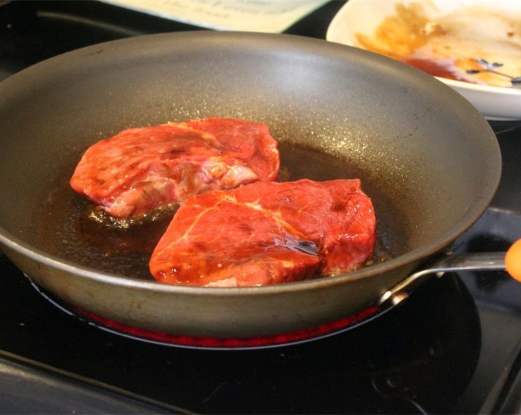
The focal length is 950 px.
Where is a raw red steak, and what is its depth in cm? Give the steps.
Location: (266, 233)
Edges: (153, 254), (375, 218)
Size in the image = √((375 − 153)² + (254 − 218)²) = 225 px
Physical size ≈ 12.9 cm
Depth = focal length × physical size ÷ size in the image = 950 × 12.9 ÷ 225 = 54.5 cm
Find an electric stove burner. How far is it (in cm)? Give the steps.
Location: (213, 340)
Edges: (30, 283), (380, 314)
Size in the image = √((380 − 30)² + (314 − 283)²) = 351 px
Physical size ≈ 18.8 cm
Depth = focal length × physical size ÷ size in the image = 950 × 18.8 ÷ 351 = 50.9 cm
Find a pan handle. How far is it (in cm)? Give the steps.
Location: (440, 270)
Edges: (377, 301), (518, 241)
Size in the image = √((518 − 377)² + (301 − 241)²) = 153 px
Physical size ≈ 7.8 cm
Depth = focal length × physical size ÷ size in the image = 950 × 7.8 ÷ 153 = 48.4 cm
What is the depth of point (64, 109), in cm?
64.7
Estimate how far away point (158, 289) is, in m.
0.442
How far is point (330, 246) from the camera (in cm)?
54.3
